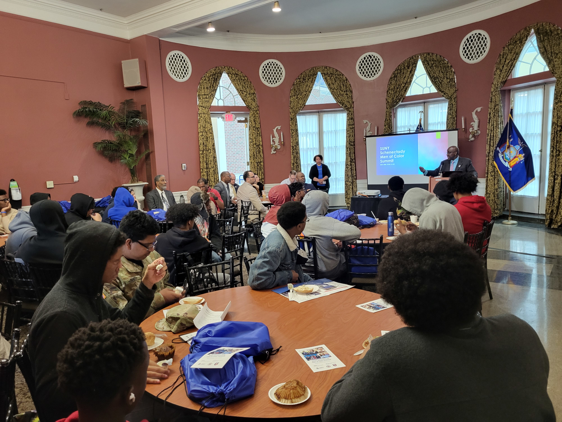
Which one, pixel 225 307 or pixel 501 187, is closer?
pixel 225 307

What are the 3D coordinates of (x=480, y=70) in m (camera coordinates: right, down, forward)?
(4.41, -3.09, 8.59)

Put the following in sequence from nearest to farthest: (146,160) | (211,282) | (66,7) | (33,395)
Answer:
(33,395) → (211,282) → (66,7) → (146,160)

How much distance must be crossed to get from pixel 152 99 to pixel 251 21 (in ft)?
9.55

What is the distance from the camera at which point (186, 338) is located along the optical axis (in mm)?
1946

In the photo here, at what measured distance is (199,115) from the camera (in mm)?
9336

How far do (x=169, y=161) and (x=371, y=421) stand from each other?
845 centimetres

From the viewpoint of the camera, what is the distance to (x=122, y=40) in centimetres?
838

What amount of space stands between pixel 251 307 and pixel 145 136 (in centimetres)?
718

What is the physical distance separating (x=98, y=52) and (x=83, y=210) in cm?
538

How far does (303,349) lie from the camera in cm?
179

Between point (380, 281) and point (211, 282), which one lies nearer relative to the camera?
point (380, 281)

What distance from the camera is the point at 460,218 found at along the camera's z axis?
11.3ft

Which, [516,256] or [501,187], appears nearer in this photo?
[516,256]

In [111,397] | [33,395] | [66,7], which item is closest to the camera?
[111,397]

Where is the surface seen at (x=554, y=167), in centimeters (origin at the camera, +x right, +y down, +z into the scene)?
(528, -84, 751)

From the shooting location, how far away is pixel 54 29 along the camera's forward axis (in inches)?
287

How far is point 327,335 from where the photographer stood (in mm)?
1922

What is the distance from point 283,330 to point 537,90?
8588 millimetres

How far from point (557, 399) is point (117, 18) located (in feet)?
30.3

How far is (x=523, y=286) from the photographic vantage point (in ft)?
15.0

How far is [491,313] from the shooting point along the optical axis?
3838 mm

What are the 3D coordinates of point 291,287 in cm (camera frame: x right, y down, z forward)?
(7, 50, 255)
